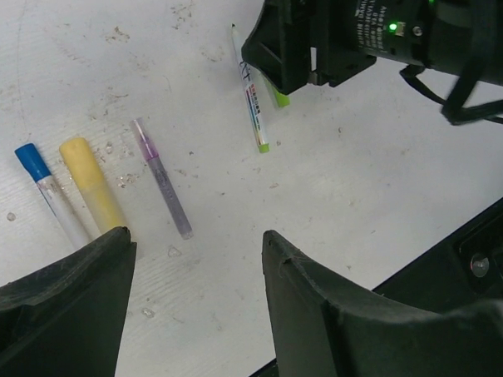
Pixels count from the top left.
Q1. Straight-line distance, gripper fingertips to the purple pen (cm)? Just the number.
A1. 19.4

